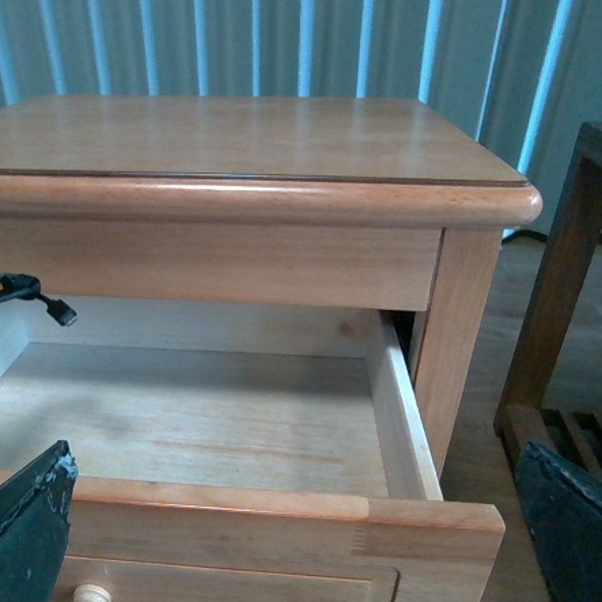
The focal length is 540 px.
The image puts the drawer at pixel (260, 508) at a depth of 23.0 cm.
Measured in the wrist cam image, the drawer at pixel (260, 508)'s vertical distance from the end effector's aim line is 11.0 cm down.
